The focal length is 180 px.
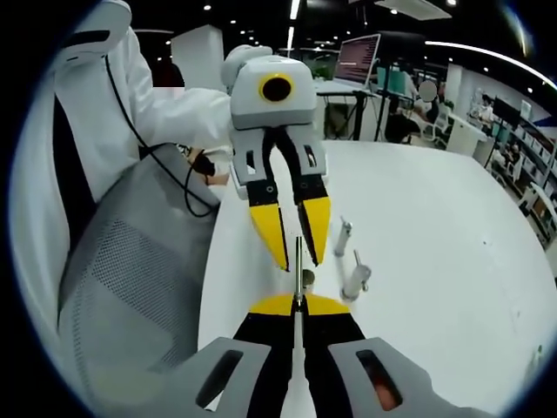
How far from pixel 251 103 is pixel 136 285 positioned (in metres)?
0.248

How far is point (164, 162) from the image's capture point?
0.839 feet

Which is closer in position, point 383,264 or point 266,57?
point 266,57

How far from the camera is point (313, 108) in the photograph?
0.478 ft

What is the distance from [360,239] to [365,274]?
12.1 centimetres

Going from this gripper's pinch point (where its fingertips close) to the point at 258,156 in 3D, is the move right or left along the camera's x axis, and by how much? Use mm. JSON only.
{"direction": "left", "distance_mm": 29}

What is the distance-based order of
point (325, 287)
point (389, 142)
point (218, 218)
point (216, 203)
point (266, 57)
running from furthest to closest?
point (389, 142) > point (216, 203) > point (218, 218) > point (325, 287) > point (266, 57)

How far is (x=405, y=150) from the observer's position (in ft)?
1.800

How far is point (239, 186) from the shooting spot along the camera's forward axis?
0.450 feet

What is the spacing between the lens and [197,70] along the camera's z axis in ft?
8.441

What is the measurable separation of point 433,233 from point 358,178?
0.216m

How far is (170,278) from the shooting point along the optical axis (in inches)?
8.83

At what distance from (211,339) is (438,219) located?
46.4 cm

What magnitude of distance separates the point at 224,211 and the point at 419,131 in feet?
7.729

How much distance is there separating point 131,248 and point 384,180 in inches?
20.07

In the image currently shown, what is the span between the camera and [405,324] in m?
0.181

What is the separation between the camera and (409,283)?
0.223 m

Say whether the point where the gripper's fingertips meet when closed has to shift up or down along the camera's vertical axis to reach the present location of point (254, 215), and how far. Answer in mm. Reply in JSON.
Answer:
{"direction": "up", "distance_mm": 61}

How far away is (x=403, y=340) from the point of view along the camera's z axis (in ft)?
0.543

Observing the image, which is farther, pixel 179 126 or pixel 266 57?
pixel 179 126

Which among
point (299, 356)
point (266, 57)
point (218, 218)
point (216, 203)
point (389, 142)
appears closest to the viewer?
point (266, 57)

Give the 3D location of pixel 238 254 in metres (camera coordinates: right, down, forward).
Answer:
(-0.079, 0.061, 0.275)

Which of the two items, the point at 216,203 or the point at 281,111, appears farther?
the point at 216,203

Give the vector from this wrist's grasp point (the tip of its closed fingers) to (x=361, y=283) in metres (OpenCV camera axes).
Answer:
(0.072, 0.010, 0.051)

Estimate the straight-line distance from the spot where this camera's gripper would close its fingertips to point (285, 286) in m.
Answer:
0.117

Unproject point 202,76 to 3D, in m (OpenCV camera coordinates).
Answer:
(-1.734, -2.764, 2.651)

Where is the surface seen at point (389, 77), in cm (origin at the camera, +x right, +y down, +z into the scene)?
(94.6, -130.3, 121.2)
